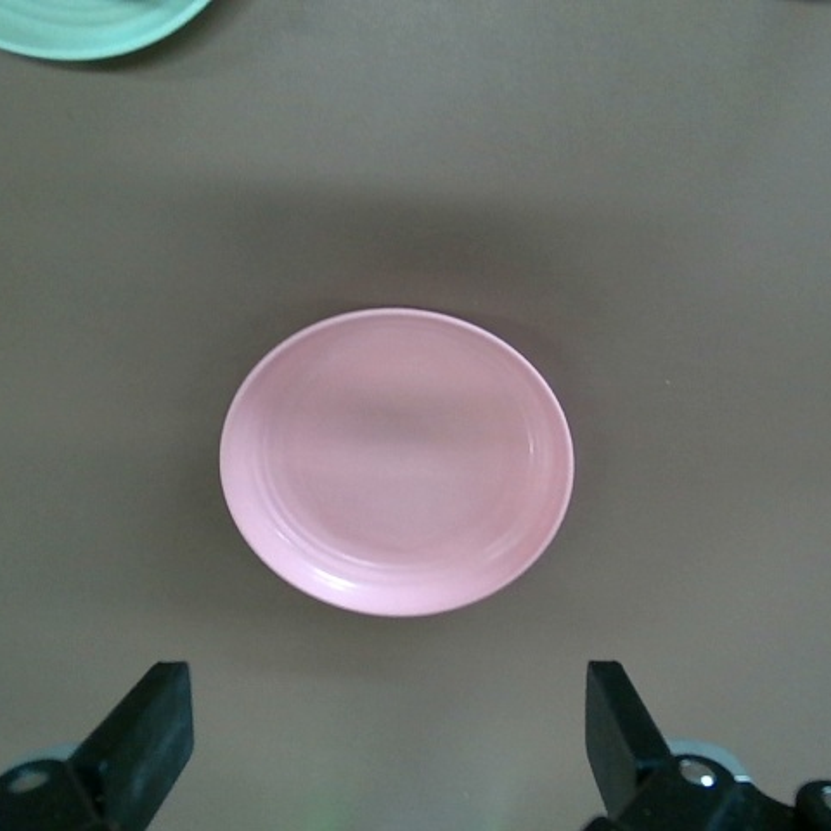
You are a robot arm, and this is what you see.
[INFO] end-effector offset to the blue plate at (56, 30): left 15.4 cm, up 22.1 cm, forward 14.4 cm
[INFO] fingertip-to-pink plate at (399, 454) distance: 23.9 cm
